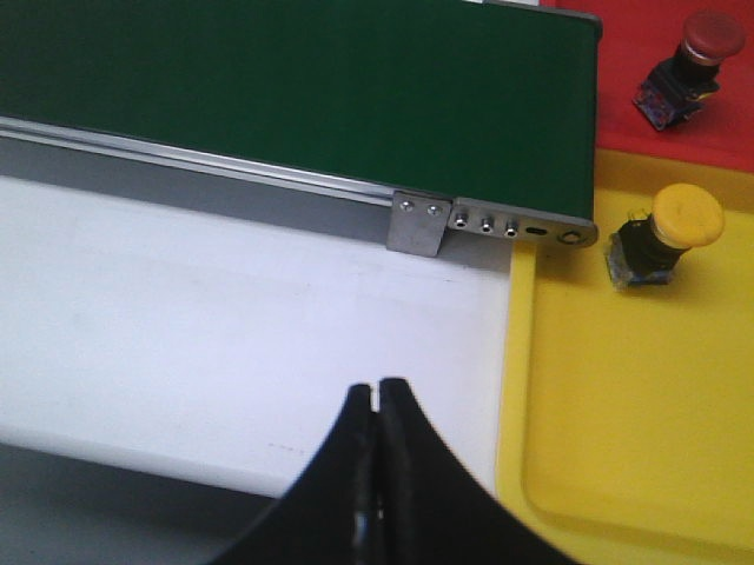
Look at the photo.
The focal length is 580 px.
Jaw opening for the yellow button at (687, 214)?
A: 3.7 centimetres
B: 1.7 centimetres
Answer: A: 3.7 centimetres
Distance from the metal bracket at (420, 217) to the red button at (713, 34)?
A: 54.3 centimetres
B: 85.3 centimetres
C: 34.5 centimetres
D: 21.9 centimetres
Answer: D: 21.9 centimetres
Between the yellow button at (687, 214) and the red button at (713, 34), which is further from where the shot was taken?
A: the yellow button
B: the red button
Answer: B: the red button
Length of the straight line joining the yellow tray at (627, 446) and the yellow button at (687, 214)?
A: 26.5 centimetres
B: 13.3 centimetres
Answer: B: 13.3 centimetres
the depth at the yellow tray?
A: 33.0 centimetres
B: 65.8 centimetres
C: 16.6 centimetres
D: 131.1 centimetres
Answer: A: 33.0 centimetres
